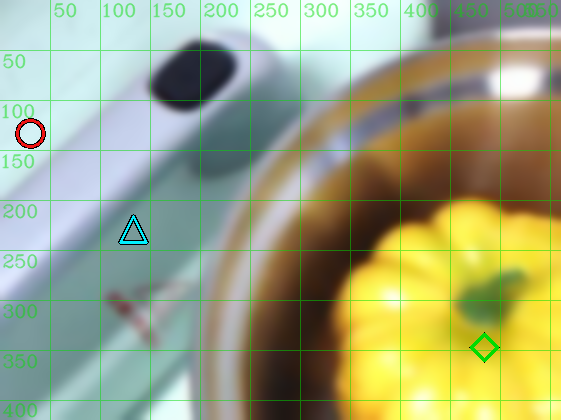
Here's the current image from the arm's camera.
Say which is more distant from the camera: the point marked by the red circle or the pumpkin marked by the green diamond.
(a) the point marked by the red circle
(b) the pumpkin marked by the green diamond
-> (a)
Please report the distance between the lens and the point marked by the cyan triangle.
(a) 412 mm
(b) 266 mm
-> (b)
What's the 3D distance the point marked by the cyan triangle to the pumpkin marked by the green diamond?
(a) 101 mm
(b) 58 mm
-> (a)
